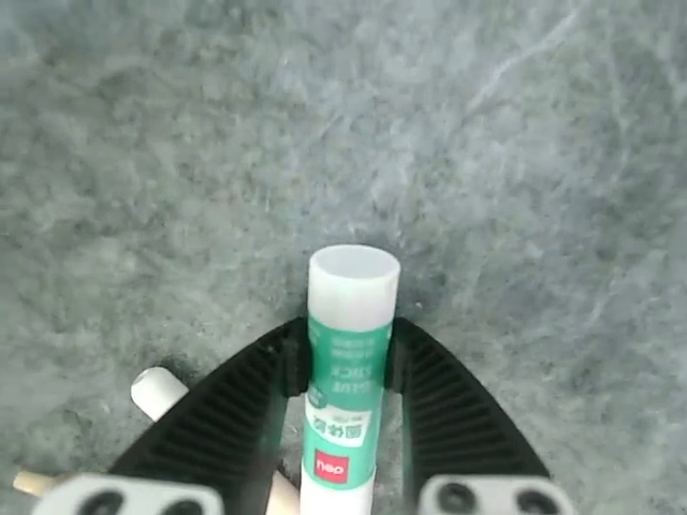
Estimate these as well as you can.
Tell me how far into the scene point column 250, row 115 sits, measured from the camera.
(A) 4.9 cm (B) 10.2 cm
(B)

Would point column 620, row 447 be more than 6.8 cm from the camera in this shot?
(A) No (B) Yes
(B)

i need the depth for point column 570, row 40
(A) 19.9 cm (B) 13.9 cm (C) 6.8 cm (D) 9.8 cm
(D)

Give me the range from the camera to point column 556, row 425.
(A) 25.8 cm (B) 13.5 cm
(B)

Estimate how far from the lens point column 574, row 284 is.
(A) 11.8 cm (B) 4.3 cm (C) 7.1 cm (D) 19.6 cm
(A)

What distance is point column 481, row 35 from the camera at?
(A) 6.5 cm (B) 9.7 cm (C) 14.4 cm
(B)

